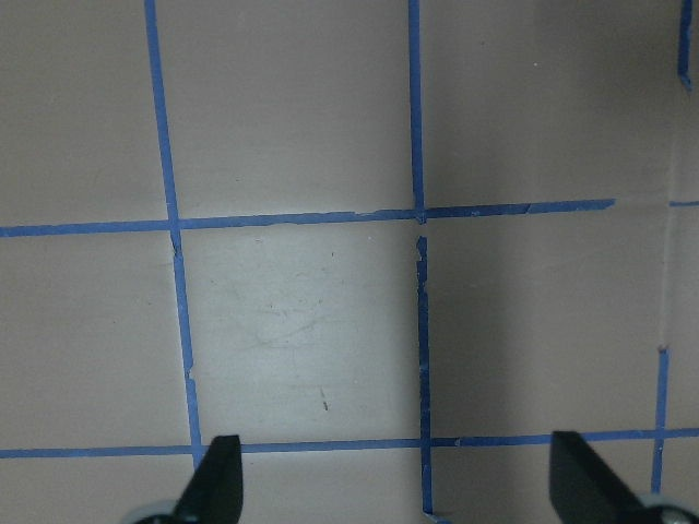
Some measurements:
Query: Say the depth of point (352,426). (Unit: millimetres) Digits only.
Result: 519
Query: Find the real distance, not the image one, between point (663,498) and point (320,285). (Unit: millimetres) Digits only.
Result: 422
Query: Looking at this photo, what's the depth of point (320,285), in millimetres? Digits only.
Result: 494
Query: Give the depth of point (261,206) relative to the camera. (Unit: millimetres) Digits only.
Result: 482
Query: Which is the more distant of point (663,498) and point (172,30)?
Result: point (663,498)
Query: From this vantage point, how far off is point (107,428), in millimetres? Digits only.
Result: 524
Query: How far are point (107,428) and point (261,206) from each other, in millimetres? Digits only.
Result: 284
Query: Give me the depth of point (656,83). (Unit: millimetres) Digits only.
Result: 457
